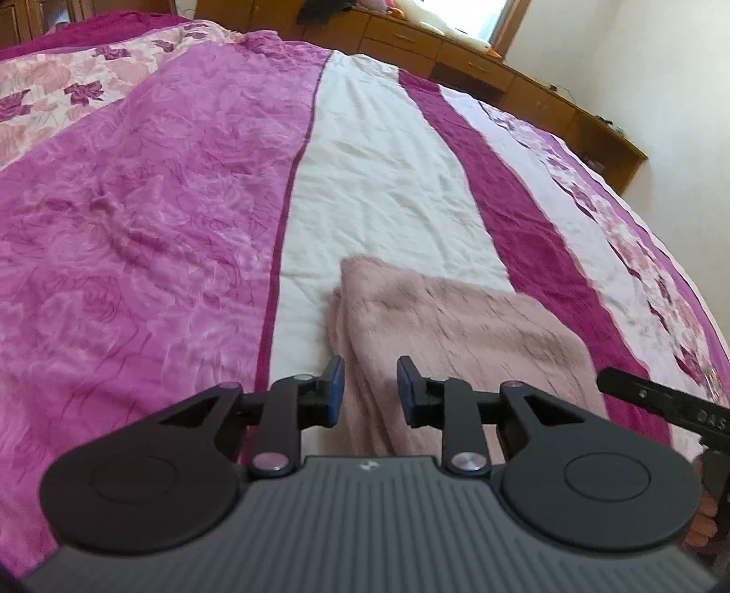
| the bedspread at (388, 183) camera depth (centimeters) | 46 |
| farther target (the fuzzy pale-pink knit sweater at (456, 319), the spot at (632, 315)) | spot at (632, 315) |
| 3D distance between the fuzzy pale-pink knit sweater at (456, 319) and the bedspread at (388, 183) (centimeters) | 26 |
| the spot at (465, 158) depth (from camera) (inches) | 25 |
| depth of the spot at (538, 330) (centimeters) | 26 |
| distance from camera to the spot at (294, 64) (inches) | 33 |
